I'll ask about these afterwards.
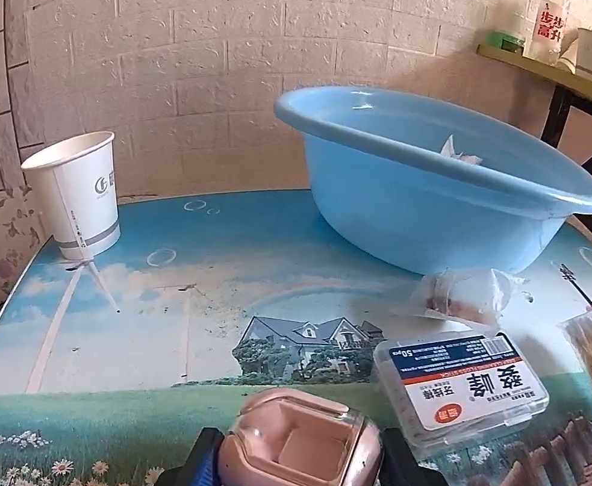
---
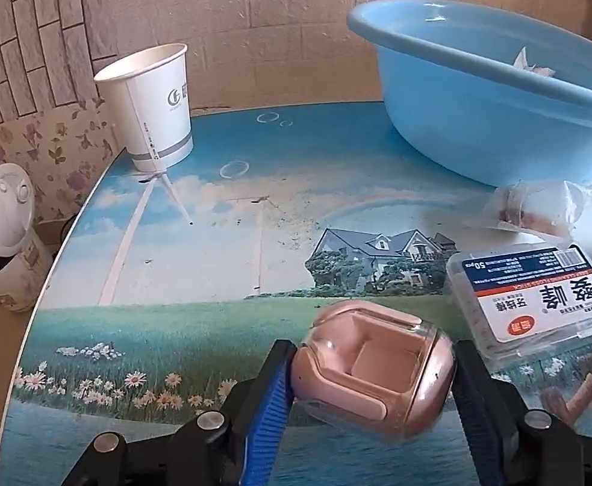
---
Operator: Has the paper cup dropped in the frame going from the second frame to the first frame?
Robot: yes
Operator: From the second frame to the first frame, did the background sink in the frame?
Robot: yes
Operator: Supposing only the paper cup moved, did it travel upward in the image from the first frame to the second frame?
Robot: yes
